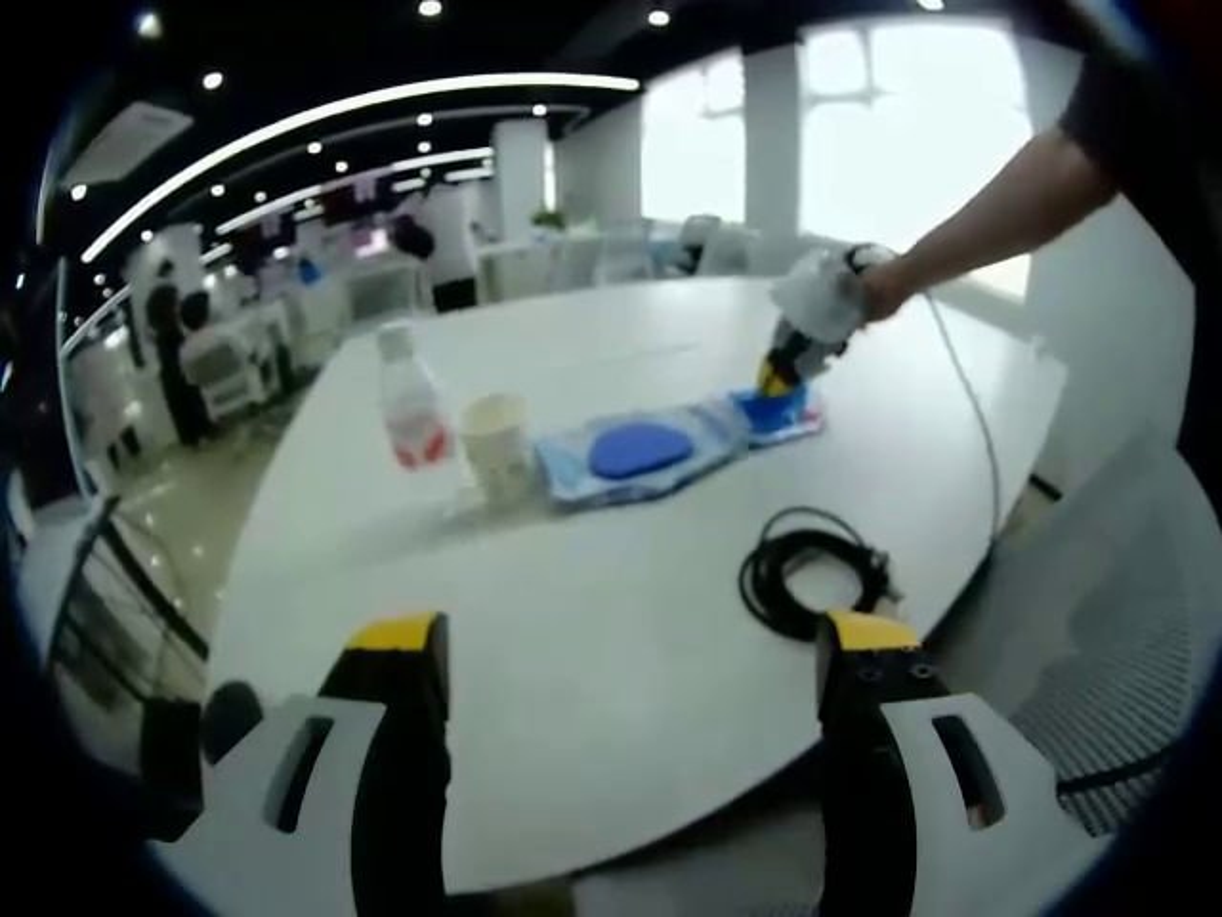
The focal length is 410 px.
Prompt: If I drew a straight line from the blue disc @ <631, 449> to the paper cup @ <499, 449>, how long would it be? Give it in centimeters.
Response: About 14.0 cm apart.

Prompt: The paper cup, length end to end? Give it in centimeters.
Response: close to 9.9 cm

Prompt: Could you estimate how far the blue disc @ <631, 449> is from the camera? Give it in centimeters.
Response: Its depth is about 41.0 cm.

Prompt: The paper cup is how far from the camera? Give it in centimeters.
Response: Somewhere near 32.3 cm.

